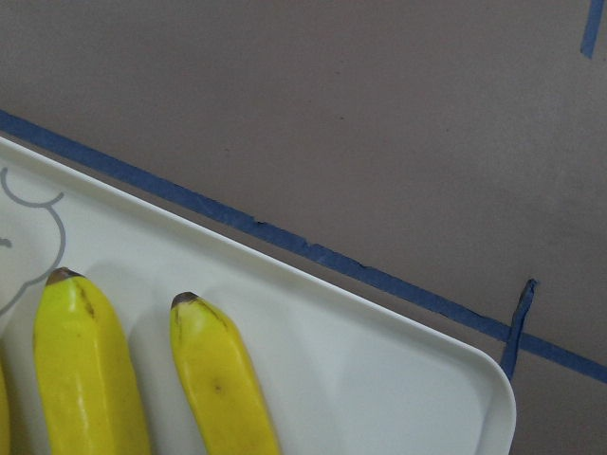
Question: How far is pixel column 397, row 118 from me, looking through this camera?
Answer: 26.8 centimeters

Question: How far is pixel column 437, row 313 from me, looking through this camera?
Answer: 25.1 centimeters

Question: How far is pixel column 465, row 284 from me, looking through this camera?
Answer: 25.7 centimeters

